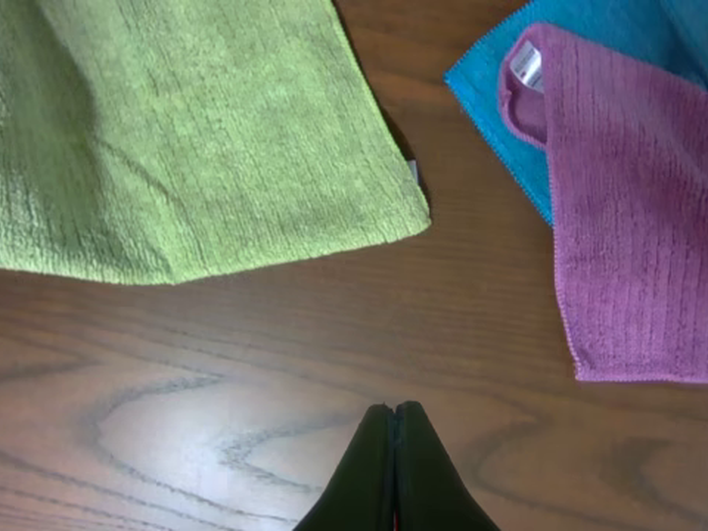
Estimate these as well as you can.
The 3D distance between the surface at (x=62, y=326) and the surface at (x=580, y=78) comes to 34.1 cm.
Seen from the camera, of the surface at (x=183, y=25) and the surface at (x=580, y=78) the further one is the surface at (x=183, y=25).
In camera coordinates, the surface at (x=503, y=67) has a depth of 27.2 cm.
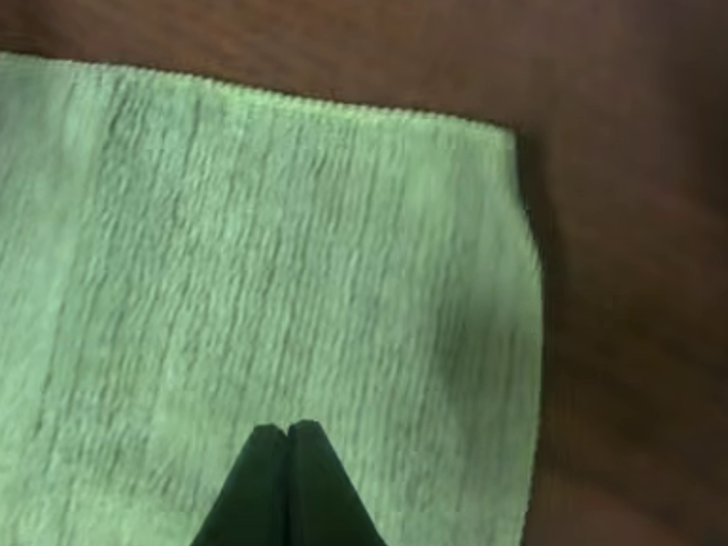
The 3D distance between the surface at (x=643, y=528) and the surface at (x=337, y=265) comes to 9.7 cm.
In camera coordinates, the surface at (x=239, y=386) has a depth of 15.8 cm.
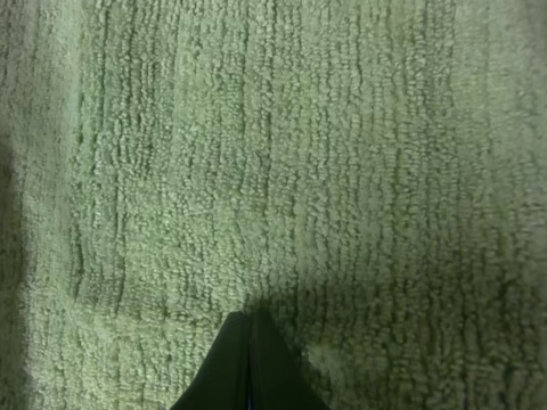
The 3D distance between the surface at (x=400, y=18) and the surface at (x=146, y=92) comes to 7.2 cm.
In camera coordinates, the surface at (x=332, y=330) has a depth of 9.2 cm.
